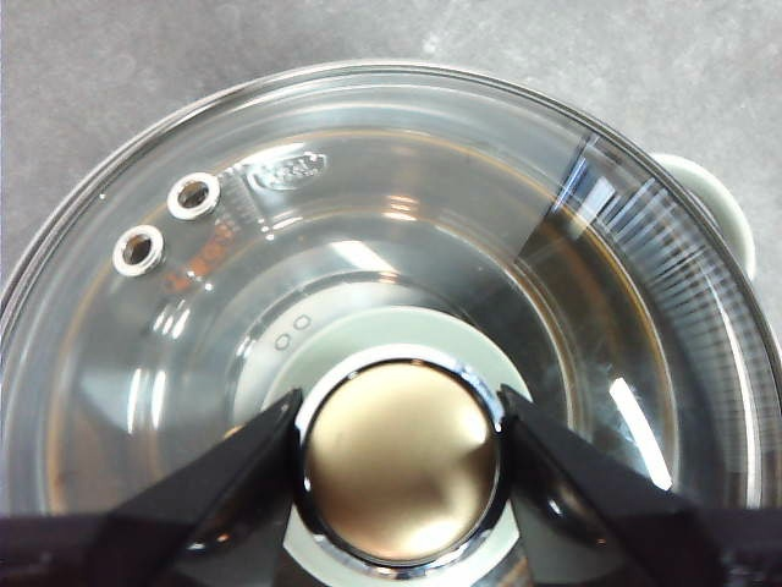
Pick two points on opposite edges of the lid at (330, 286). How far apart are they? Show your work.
Physical size ≈ 19.9 cm
Endpoints: (8, 290), (746, 283)
Size in the image = √((746 - 8)² + (290 - 283)²) = 738 px
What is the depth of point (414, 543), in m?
0.104
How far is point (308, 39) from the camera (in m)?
0.347
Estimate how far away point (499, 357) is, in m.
0.134
